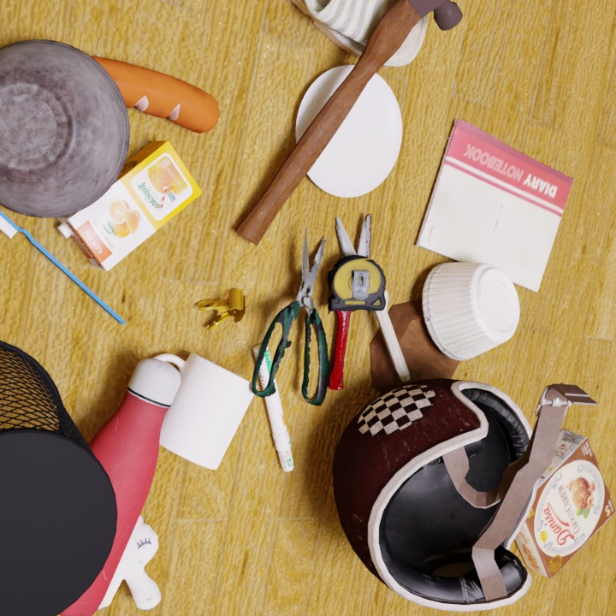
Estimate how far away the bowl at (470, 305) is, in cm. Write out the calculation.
Endpoints: (464, 262), (464, 360)
Real size ≈ 11.1 cm
Size in the image = 360 - 262 = 98 px
Focal length ≈ 790 px
Depth = focal length * real size / size in the image = 790 * 11.1 / 98 = 89.5 cm
